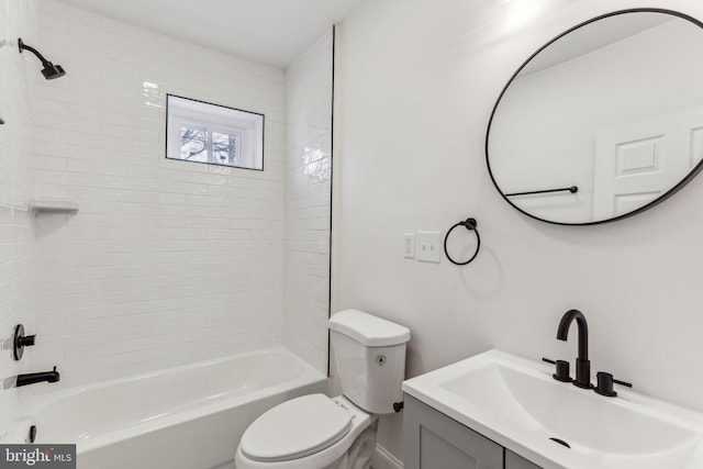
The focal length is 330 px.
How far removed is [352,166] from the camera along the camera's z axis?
1971 mm

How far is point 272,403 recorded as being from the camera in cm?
191

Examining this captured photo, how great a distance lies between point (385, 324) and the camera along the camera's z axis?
158 centimetres

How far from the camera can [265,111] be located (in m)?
2.62

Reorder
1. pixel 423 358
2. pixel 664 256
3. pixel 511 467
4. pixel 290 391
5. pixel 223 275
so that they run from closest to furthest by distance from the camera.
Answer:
1. pixel 511 467
2. pixel 664 256
3. pixel 423 358
4. pixel 290 391
5. pixel 223 275

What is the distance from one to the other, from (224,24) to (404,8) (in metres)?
1.20

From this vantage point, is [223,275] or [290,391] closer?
[290,391]

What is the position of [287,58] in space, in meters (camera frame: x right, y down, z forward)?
(-0.50, -1.36, 2.52)

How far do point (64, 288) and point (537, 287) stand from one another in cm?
247

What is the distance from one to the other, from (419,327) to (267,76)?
2.26m

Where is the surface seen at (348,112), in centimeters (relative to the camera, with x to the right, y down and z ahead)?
(-2, -75, 200)

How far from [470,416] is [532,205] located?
0.70 metres

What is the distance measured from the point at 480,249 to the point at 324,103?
4.89 ft

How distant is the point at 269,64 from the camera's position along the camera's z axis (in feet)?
8.50

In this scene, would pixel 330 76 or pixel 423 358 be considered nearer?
pixel 423 358

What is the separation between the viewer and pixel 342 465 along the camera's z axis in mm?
1404

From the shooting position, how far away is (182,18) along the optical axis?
2.05 meters

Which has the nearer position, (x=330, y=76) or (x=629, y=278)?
(x=629, y=278)

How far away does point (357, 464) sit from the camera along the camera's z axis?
153cm

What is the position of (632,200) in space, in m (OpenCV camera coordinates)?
(0.76, -0.09, 0.89)

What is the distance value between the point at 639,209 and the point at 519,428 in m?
0.65

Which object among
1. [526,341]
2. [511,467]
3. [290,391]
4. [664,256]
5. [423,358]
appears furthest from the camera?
[290,391]

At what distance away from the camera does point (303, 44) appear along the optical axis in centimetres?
233
